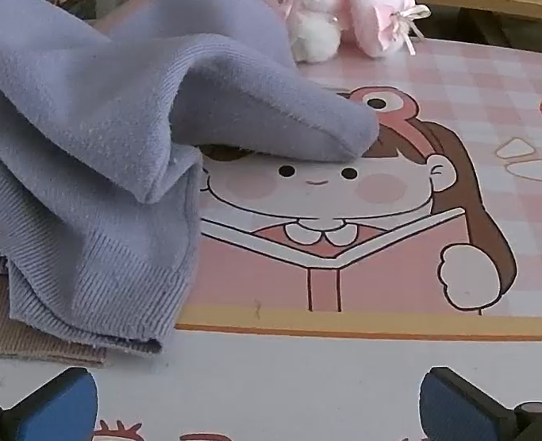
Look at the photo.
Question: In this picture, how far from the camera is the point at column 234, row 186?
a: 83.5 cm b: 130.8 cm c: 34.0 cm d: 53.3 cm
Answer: c

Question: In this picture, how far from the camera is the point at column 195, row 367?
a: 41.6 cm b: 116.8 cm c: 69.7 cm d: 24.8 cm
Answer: d

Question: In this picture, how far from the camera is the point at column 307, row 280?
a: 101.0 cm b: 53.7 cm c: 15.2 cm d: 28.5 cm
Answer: d

